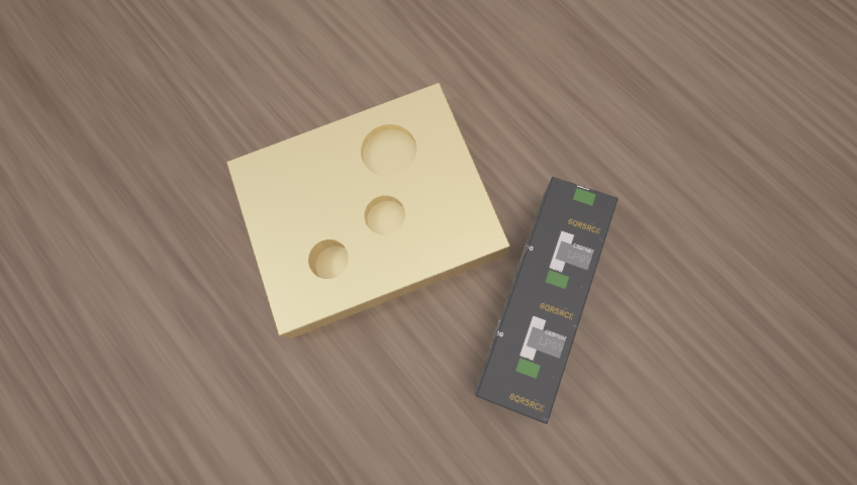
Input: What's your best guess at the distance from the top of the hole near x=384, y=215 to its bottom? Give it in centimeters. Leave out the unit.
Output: 1.1
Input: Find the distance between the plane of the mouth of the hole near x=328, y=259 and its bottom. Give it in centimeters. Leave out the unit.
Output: 1.8
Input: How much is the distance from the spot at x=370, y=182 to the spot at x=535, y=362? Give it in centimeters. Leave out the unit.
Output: 15.3
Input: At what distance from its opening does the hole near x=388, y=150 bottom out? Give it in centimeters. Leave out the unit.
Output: 0.8
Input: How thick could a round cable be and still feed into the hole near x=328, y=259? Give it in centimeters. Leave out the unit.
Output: 2.6
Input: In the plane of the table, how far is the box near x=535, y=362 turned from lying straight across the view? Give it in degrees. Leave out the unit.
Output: 69
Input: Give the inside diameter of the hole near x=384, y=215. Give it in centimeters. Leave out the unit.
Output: 2.7
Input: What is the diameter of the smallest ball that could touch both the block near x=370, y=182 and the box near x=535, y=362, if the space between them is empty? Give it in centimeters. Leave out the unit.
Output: 0.9
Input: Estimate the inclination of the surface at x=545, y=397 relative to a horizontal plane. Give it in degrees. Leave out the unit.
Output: 0
